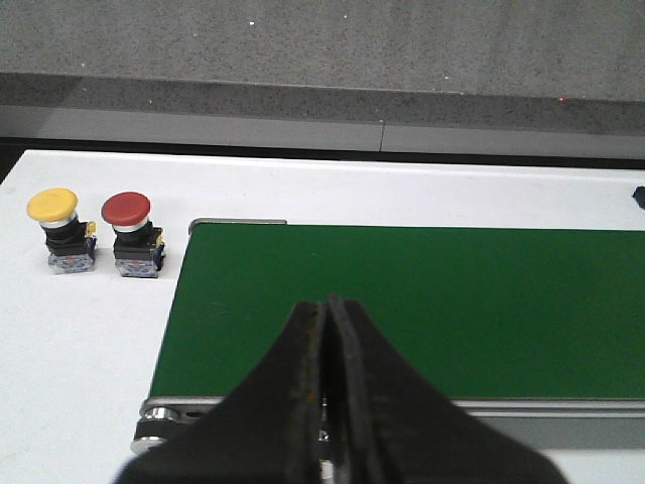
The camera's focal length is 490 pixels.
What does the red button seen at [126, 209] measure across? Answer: About 1.5 inches.
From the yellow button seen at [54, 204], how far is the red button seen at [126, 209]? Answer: About 2.3 inches.
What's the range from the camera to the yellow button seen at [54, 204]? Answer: About 16.0 inches.
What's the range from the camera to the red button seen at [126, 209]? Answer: About 16.0 inches.
